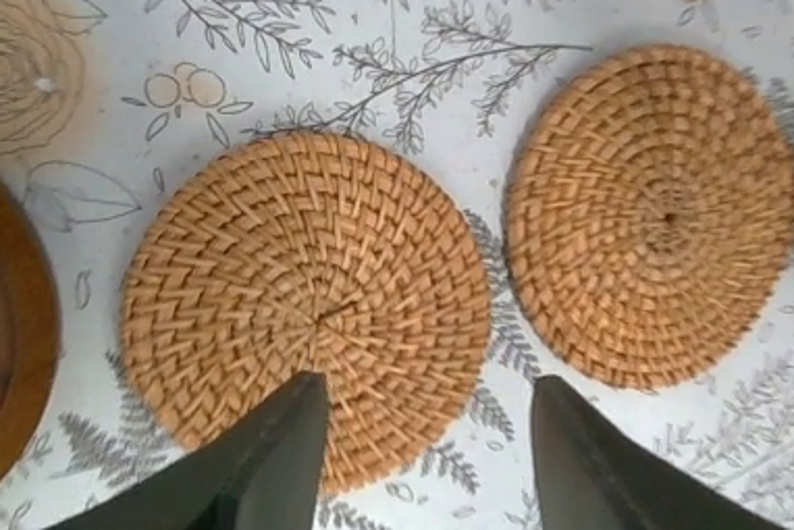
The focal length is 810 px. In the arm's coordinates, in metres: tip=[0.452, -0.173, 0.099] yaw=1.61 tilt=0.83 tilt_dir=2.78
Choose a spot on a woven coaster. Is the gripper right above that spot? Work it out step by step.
Woven coaster: pixel (308, 254)
Spot straight below the gripper: (322, 324)
Error right in the picture ≈ -0.004 m
Error up in the picture ≈ 0.019 m
Picture right, in the arm's axes = (cos(yaw), sin(yaw)) = (cos(1.61), sin(1.61)) = (-0.039, 0.999)
Picture up, in the arm's axes = (-sin(yaw), cos(yaw)) = (-0.999, -0.039)
Move = error right * picture right + error up * picture up = -0.004 * (-0.039, 0.999) + 0.019 * (-0.999, -0.039) = (-0.019, -0.005) m
New position = tip + move = (0.452, -0.173) + (-0.019, -0.005) = (0.433, -0.178) m
Length of the move = sqrt((-0.019)^2 + (-0.005)^2) = 0.01965 m
Lined up (within 0.02 m)? 0.01965 < 0.02, so yes
